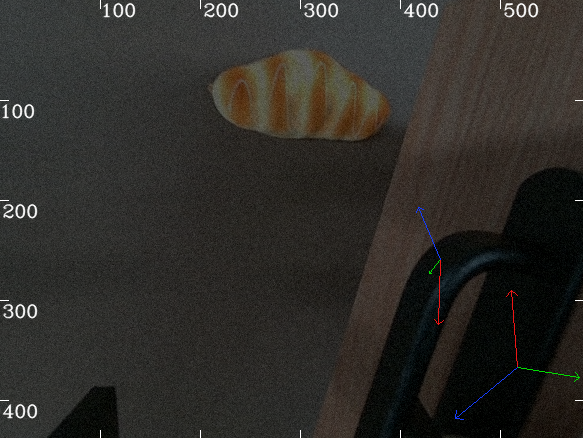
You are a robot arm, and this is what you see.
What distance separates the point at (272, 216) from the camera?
The point at (272, 216) sits about 37.3 cm away.
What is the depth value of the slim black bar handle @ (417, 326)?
About 11.5 cm from the camera.
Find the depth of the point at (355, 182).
Close to 38.2 cm.
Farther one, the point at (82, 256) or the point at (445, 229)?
That's the point at (82, 256).
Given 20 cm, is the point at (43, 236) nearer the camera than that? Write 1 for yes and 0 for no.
0
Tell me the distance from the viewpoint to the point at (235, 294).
Looks like 38.4 cm.
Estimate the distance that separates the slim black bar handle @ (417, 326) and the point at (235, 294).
Looks like 28.2 cm.
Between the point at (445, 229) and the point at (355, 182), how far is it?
About 21.4 cm.
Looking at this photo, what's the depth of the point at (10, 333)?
It's roughly 34.8 cm from the lens.
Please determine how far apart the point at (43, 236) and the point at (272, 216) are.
About 17.3 cm apart.
